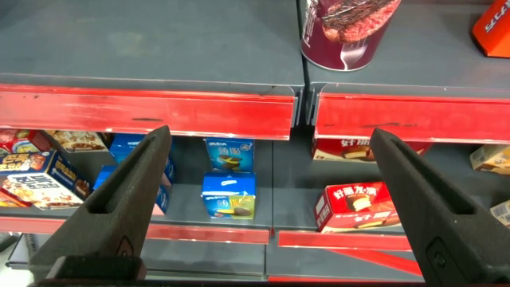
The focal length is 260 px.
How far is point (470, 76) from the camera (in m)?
0.209
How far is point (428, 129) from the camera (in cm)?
21.6
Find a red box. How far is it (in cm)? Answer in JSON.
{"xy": [355, 207], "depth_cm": 44.6}
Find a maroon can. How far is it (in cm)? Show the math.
Position in the image: (346, 24)
Endpoints: (303, 35), (382, 35)
Size in pixels = 382 - 303 = 79 px
True size ≈ 5.9 cm
Depth = focal length × true size / size in pixels = 260 × 5.9 / 79 = 19.4 cm
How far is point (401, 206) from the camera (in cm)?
9.9
